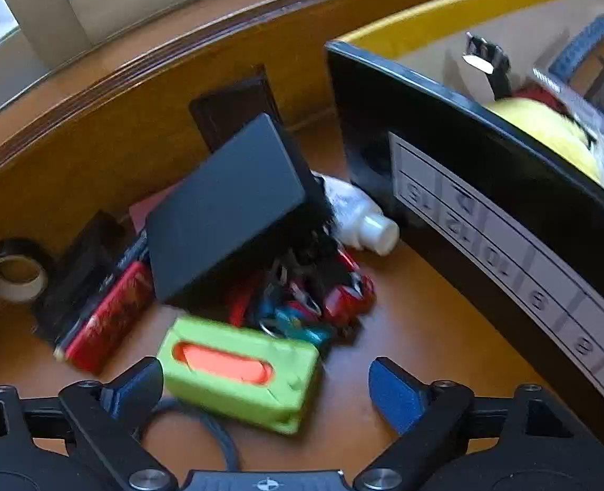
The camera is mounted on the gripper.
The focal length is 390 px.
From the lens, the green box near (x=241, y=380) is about 15 cm away.
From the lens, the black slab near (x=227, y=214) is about 17 cm away.
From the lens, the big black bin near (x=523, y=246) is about 12 cm away.
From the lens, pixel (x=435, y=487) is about 5 cm away.
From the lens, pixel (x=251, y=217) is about 17 cm away.
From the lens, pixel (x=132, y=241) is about 22 cm away.
